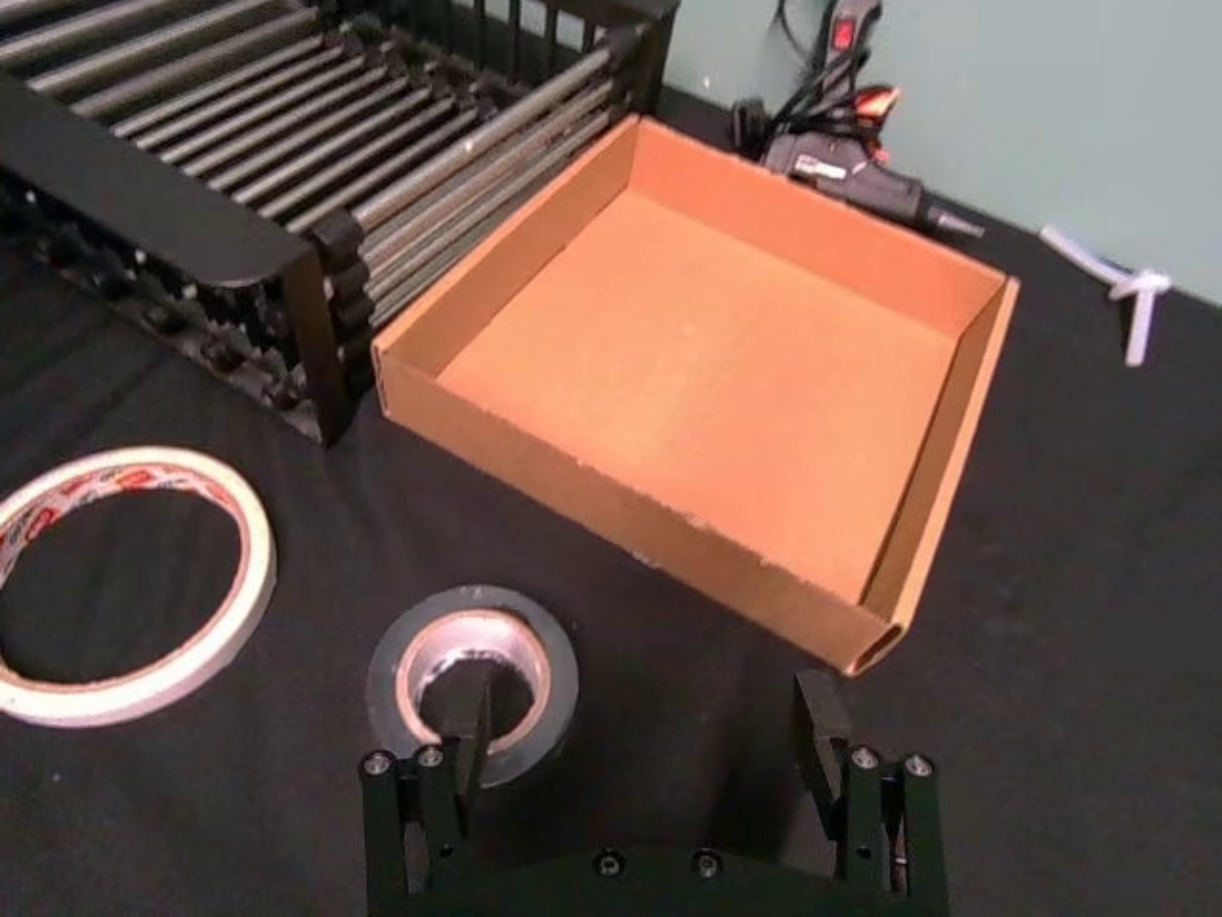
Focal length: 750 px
In reality, the brown box located at <722, 367> is 0.200m wide.
The white tape roll located at <90, 478> lies at a distance from the brown box located at <722, 367> of about 0.244m.
Of the brown box located at <722, 367> and the white tape roll located at <90, 478>, the one nearer the lens is the white tape roll.
